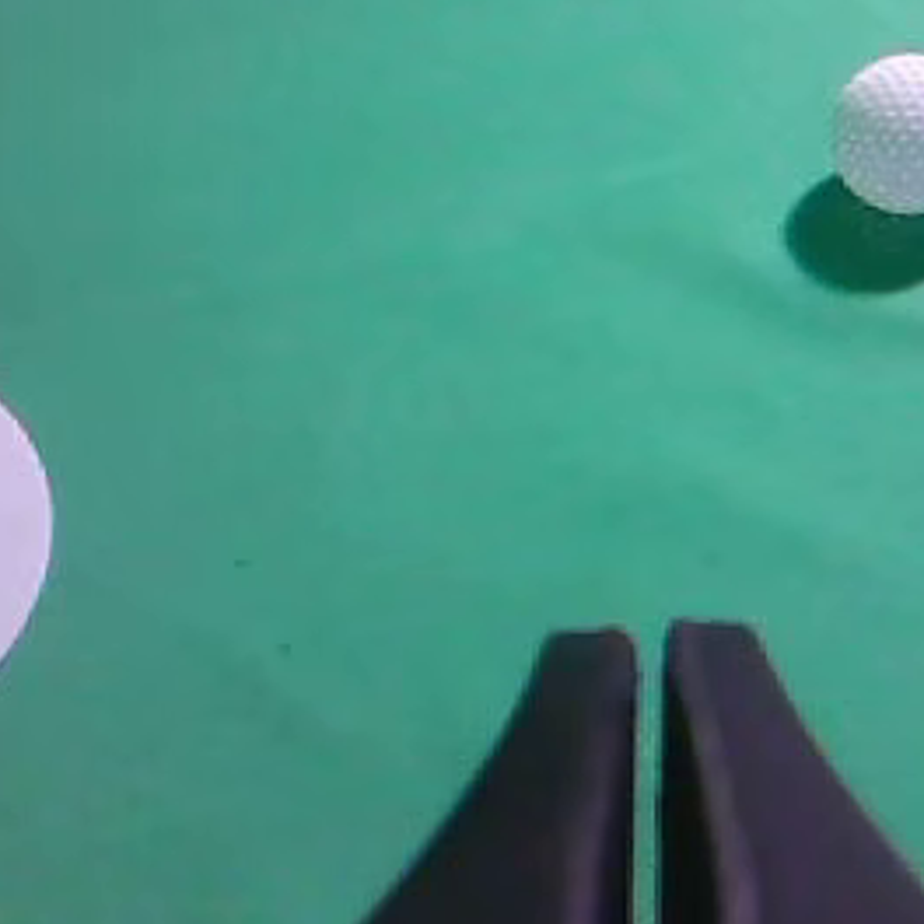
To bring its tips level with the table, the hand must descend 202 mm.
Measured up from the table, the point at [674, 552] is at 0 mm.
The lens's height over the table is 313 mm.
